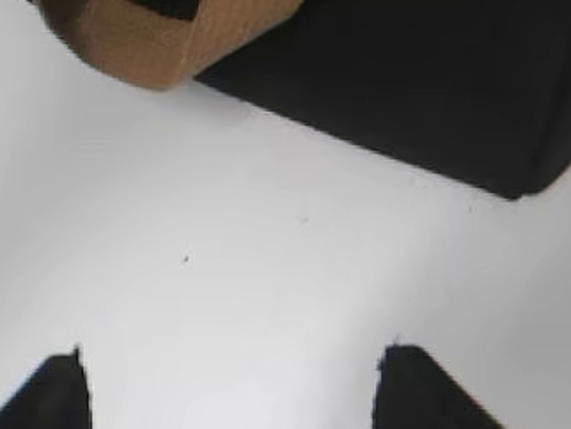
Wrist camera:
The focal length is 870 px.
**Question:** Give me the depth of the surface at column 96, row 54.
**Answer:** 10.6 inches from the camera.

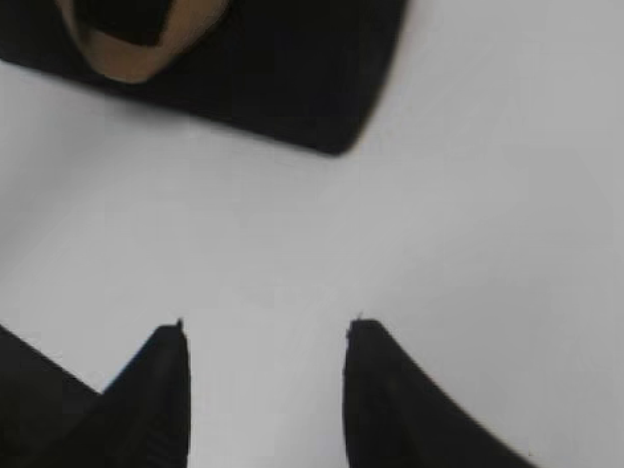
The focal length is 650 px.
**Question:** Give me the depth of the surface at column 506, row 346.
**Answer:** 13.7 inches from the camera.

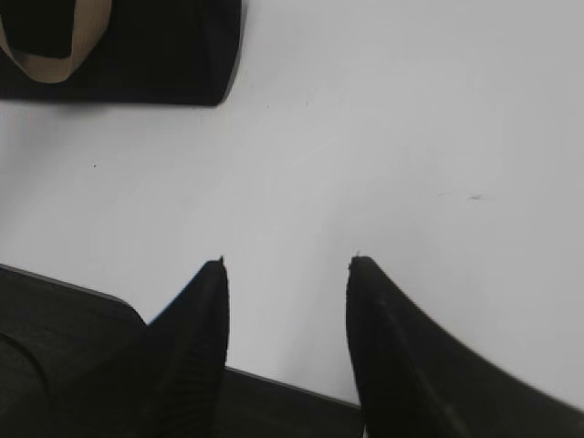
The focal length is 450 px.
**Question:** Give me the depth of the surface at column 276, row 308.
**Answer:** 12.8 inches from the camera.

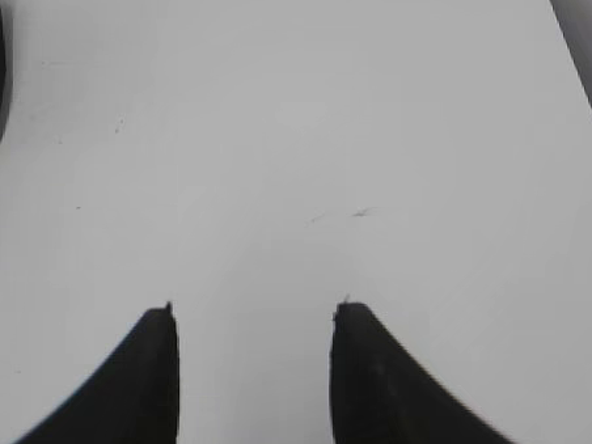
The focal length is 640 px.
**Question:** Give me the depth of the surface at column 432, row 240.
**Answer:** 14.9 inches from the camera.

